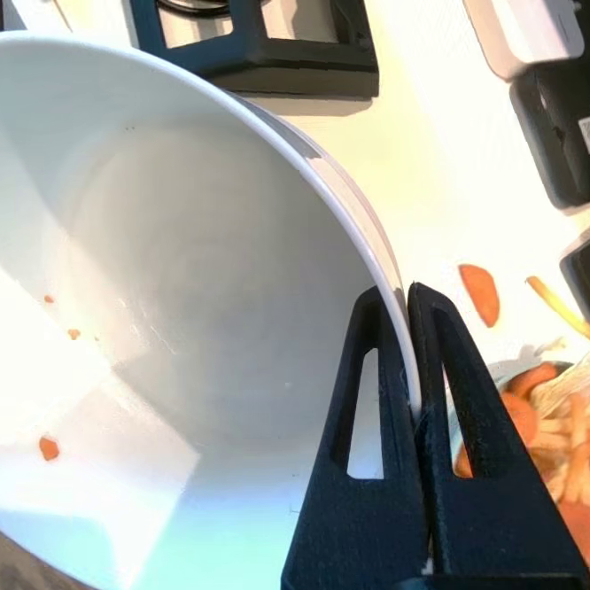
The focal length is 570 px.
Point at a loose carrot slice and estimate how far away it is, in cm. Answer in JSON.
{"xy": [481, 295], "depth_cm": 37.4}
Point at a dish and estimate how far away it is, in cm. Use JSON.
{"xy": [99, 310], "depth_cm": 17.6}
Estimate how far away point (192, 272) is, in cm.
17.0
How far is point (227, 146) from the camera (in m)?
0.14
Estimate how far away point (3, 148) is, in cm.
13.0
